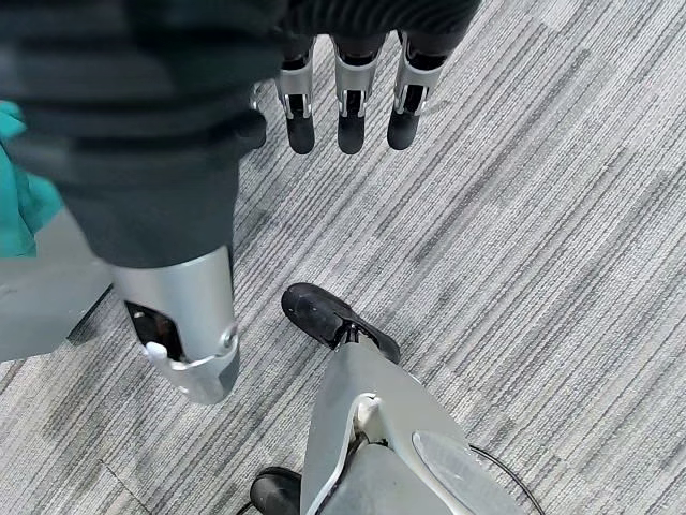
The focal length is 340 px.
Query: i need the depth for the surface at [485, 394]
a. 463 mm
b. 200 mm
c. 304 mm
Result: a
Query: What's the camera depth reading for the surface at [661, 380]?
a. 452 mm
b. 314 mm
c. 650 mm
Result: a
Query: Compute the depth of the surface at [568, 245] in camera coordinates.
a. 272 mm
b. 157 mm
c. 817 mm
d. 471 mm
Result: d
